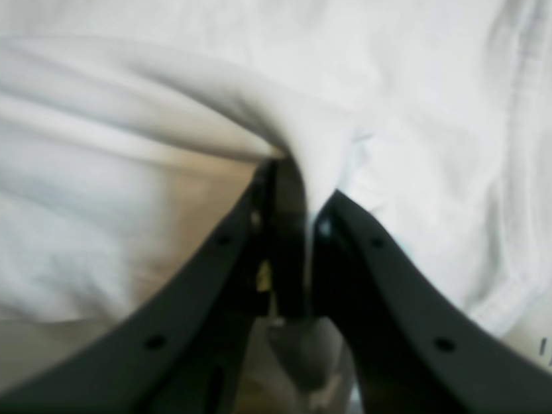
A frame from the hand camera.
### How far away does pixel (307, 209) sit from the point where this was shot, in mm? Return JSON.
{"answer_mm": 93}

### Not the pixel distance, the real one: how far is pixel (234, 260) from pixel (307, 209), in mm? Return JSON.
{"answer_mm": 25}

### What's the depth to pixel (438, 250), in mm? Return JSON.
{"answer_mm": 116}

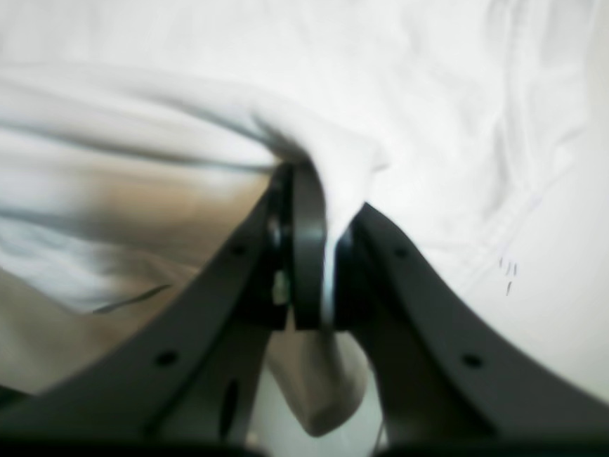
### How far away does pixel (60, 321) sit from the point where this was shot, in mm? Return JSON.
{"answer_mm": 206}

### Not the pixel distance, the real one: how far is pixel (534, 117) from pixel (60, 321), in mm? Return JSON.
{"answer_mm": 246}

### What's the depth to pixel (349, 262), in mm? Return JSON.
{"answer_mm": 98}

